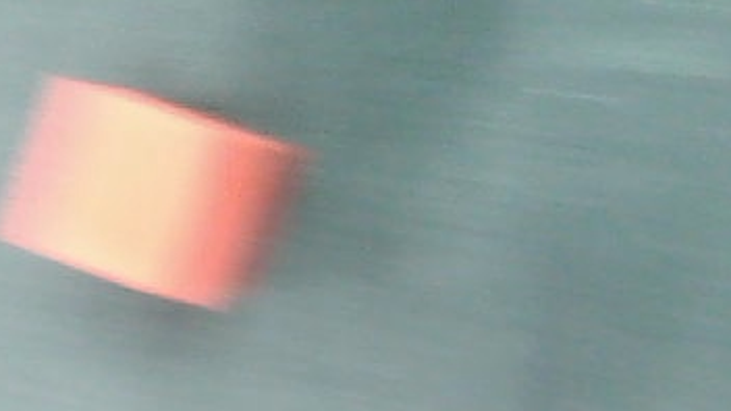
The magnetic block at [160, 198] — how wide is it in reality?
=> 35 millimetres
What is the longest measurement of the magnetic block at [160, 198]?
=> 61 millimetres
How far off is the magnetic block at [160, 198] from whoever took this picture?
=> 194 millimetres
